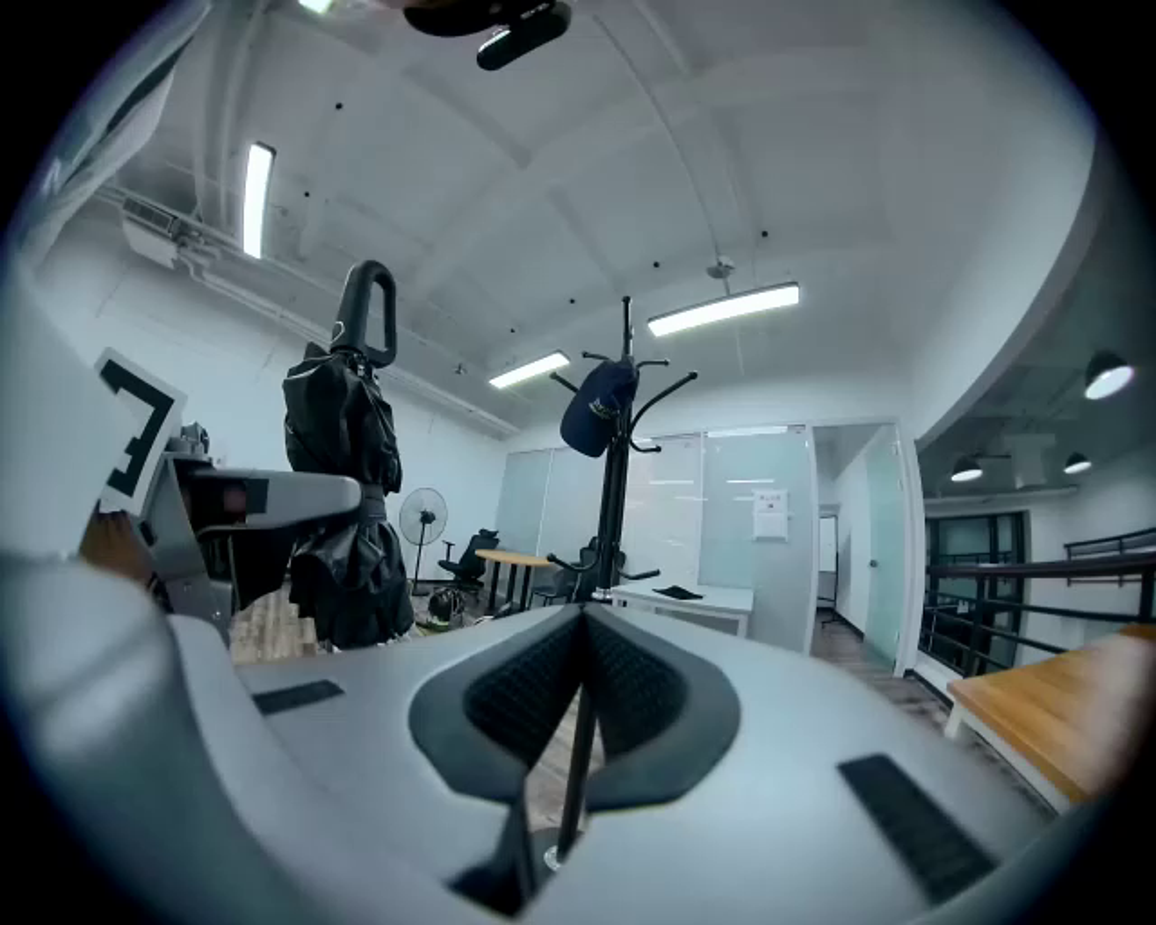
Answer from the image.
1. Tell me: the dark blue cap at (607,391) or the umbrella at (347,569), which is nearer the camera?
The umbrella
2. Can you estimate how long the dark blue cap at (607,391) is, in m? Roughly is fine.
~0.23 metres
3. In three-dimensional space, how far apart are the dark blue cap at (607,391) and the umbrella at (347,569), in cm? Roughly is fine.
~54 centimetres
